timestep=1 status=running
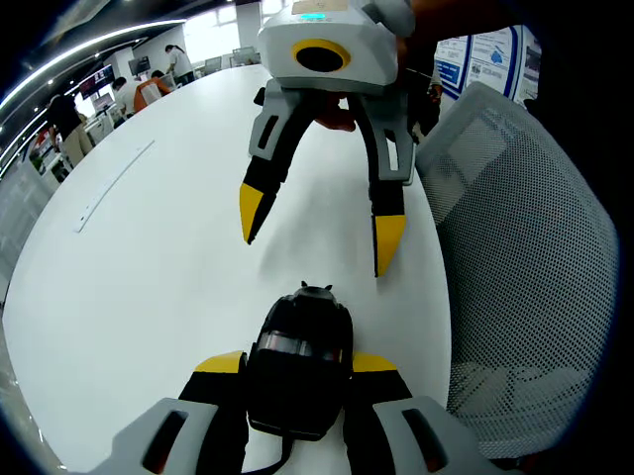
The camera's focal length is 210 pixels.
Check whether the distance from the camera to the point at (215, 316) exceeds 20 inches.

Nope

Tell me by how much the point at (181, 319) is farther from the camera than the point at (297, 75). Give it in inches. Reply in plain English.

by 3.1 inches

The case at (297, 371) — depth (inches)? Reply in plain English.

It's about 3.0 inches away.

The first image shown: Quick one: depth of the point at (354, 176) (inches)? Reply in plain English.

10.2 inches.

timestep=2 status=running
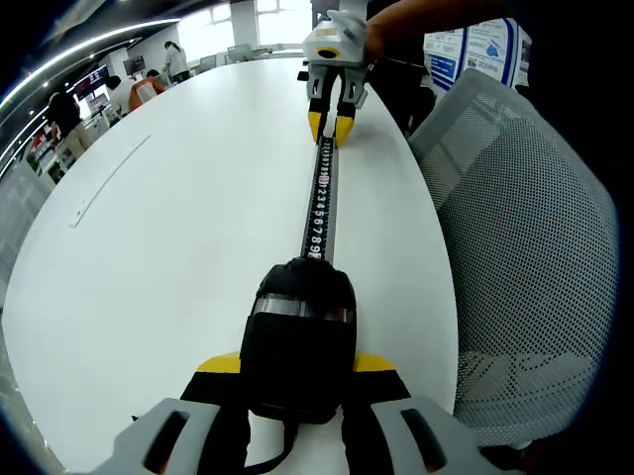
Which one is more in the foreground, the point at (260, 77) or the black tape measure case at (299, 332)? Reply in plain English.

The closer one is the black tape measure case at (299, 332).

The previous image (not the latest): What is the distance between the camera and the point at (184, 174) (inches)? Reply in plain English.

It's 11.4 inches away.

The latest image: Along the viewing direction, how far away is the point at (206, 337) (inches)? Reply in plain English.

5.8 inches, roughly.

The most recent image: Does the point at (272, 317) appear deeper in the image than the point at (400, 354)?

Nope

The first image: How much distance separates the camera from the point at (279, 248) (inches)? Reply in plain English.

The depth is 8.1 inches.

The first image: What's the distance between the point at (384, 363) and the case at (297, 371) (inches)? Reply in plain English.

Roughly 1.8 inches in a straight line.

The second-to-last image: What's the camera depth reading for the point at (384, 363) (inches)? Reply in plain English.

3.5 inches.

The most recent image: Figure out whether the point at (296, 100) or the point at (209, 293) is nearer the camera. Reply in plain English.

The closer one is the point at (209, 293).

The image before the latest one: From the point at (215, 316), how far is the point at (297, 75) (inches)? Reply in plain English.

I'd say 7.6 inches.

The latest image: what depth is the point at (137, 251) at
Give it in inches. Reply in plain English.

Looks like 7.6 inches.

